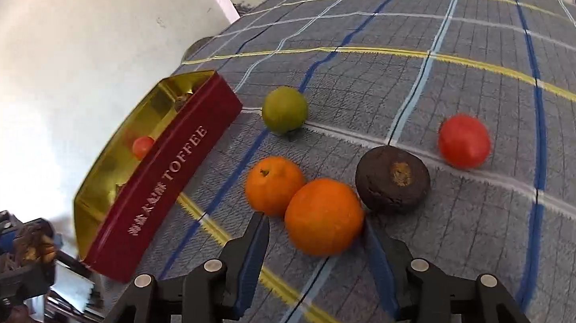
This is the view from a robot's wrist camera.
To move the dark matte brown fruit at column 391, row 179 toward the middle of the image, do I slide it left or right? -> left
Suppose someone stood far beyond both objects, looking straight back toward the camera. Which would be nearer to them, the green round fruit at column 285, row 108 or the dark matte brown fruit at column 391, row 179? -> the green round fruit
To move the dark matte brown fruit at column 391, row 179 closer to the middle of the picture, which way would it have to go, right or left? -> left
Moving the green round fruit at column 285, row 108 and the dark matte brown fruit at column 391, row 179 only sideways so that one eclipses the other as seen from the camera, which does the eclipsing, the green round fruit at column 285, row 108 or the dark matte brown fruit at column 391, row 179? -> the dark matte brown fruit
